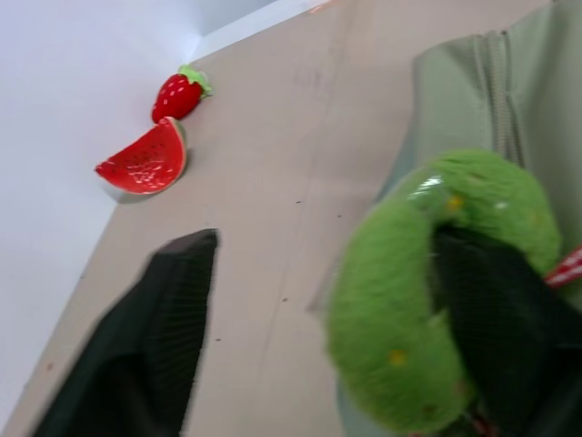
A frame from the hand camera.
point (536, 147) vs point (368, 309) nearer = point (368, 309)
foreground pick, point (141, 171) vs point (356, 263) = point (356, 263)
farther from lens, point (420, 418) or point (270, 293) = point (270, 293)
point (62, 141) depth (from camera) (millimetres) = 549
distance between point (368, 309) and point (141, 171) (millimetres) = 525
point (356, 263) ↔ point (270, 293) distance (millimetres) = 260
